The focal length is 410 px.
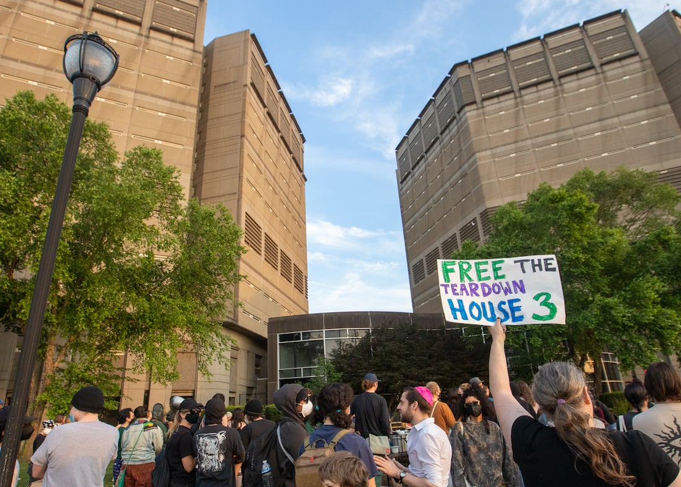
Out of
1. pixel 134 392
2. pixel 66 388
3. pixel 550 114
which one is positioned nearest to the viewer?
pixel 66 388

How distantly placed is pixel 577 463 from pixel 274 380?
97.9 ft

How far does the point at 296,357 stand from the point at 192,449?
2605 centimetres

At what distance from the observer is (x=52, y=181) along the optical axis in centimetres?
1739

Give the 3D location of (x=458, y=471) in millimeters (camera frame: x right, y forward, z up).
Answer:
(1374, 4619, -2653)

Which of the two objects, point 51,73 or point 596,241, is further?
point 51,73

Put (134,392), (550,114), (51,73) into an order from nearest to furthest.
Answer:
(134,392) < (51,73) < (550,114)

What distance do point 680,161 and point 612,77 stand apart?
10.5 metres

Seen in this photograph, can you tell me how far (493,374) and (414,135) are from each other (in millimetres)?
57567

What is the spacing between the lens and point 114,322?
19404 mm

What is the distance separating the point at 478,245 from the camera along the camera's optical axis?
39353 mm

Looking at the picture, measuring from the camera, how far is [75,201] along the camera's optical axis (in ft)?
57.7

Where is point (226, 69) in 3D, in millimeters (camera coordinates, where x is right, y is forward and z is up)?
(-10288, 38991, 15809)

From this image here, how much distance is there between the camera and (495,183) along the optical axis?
39.7 m

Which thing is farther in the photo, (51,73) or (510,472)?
(51,73)

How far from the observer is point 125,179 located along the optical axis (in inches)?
742

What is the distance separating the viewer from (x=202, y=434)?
4.71 metres

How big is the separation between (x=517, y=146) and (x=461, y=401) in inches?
1587

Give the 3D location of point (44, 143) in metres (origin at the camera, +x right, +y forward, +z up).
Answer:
(-12.25, 18.09, 4.12)

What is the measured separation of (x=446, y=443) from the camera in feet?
11.4

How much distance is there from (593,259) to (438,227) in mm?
29062

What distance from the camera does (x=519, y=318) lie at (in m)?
3.99

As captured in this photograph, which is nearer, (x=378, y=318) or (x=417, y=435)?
(x=417, y=435)
